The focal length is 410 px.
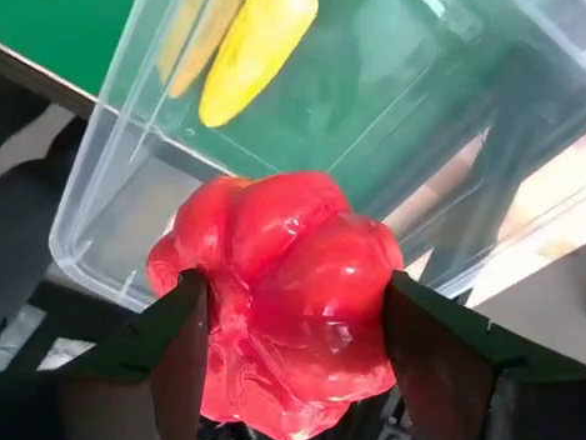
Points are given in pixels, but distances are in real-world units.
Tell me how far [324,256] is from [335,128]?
0.235 meters

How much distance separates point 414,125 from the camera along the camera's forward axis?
0.308 metres

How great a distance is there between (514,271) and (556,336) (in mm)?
1396

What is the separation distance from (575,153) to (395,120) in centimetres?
13.4

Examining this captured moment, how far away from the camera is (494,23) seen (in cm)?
25.9

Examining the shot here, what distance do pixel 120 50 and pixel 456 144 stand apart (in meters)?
0.251

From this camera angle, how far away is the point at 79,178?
18.6 cm

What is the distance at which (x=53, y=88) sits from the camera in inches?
12.62

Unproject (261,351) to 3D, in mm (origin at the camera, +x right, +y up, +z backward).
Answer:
(-8, -34, -103)

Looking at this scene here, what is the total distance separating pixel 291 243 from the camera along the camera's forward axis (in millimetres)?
107

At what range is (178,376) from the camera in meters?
0.069

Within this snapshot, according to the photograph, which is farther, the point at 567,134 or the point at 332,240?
the point at 567,134

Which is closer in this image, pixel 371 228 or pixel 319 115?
pixel 371 228

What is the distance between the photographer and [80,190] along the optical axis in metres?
0.191

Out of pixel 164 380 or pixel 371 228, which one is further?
pixel 371 228

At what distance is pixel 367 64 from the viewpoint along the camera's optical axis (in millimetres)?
284

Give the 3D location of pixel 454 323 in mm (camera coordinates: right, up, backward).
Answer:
(30, -19, -77)
